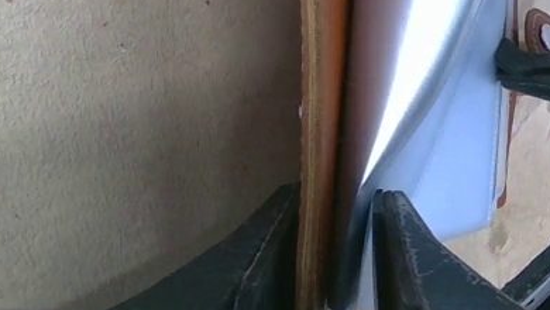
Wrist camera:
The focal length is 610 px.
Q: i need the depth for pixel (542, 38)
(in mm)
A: 215 millimeters
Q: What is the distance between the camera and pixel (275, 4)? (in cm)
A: 15.0 centimeters
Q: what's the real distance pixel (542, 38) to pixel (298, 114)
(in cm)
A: 11.4 centimeters
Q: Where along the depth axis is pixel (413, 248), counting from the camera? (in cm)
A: 9.9 centimeters
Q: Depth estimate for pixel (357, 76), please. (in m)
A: 0.121 meters
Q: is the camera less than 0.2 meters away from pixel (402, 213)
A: yes
